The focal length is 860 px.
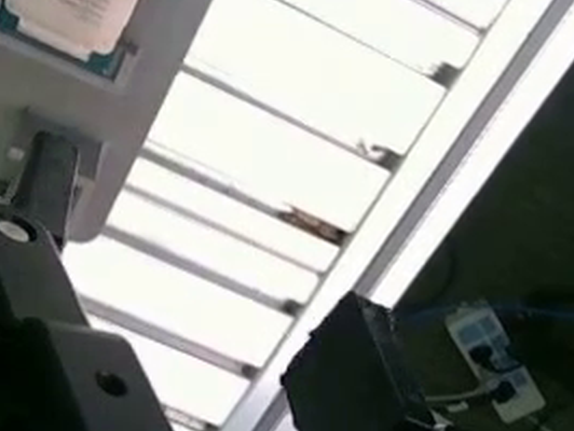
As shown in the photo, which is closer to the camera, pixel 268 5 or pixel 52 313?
pixel 52 313

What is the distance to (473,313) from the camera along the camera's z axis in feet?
4.52

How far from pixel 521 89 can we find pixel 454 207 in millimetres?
54

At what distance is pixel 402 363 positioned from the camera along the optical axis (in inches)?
5.42

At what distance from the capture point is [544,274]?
1371 mm

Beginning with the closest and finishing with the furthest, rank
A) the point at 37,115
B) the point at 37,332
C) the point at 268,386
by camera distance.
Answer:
1. the point at 37,332
2. the point at 37,115
3. the point at 268,386

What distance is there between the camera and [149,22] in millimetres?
321

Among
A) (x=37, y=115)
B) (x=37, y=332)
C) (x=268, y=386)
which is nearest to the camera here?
(x=37, y=332)

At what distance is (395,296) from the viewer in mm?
393

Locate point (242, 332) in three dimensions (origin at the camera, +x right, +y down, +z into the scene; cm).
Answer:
(-2.1, 5.5, 39.6)

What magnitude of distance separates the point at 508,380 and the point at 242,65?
1180 millimetres

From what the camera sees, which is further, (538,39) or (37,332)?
(538,39)

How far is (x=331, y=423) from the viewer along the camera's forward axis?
5.33 inches

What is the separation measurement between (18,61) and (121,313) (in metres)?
0.12

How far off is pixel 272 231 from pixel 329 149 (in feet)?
0.14

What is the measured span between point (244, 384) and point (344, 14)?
0.18 metres

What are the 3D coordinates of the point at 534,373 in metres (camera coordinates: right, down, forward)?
(0.394, 0.260, 1.444)

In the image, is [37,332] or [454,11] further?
[454,11]

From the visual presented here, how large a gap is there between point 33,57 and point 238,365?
175mm

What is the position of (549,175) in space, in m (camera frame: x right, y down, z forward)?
(0.367, -0.053, 1.301)

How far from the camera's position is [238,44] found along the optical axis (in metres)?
0.34

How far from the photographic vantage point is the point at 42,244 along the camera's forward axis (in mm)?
107

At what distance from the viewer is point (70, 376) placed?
7.9 centimetres
